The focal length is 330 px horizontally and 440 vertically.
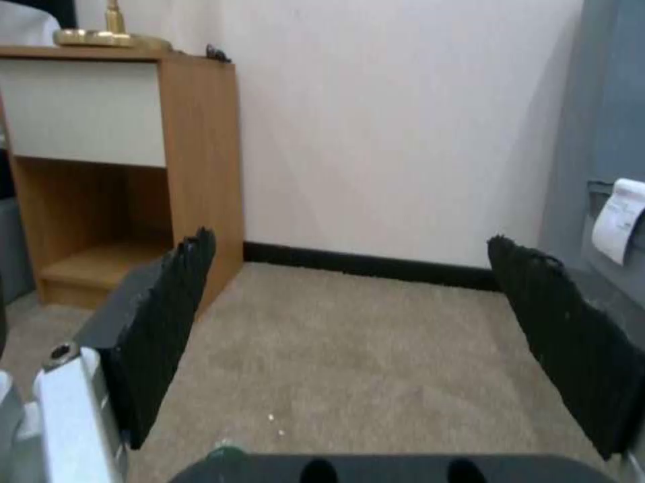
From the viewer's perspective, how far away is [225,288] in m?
0.89

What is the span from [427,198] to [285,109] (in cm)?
43.4

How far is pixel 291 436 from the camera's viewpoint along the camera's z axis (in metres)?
0.52

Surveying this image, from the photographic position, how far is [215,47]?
2.994 feet

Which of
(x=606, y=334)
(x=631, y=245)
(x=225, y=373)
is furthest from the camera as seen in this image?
(x=225, y=373)

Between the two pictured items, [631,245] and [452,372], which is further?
[452,372]

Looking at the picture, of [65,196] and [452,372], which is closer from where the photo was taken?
[452,372]

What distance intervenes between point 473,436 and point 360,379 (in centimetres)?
20.2

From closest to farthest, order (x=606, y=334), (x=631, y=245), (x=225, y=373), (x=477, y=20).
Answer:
(x=606, y=334)
(x=631, y=245)
(x=225, y=373)
(x=477, y=20)

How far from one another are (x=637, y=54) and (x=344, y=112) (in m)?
0.60

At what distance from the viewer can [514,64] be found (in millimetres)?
781

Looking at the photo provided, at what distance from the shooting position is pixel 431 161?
34.16 inches

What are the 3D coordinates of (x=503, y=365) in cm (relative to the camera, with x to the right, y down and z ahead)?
(37.2, 19.1, 66.5)

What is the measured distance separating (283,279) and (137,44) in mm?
544

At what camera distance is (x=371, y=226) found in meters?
0.94

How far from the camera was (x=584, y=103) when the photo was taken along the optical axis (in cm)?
67.7

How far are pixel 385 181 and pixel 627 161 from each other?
49.8cm

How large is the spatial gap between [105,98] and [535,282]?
0.76 metres

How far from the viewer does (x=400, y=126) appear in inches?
34.00

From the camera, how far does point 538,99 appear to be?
787 mm

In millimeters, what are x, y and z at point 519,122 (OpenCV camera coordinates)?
(489, -223, 807)

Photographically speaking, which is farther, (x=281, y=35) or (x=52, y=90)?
(x=281, y=35)

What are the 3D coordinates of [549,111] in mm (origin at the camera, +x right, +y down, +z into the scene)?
(551, -238, 788)
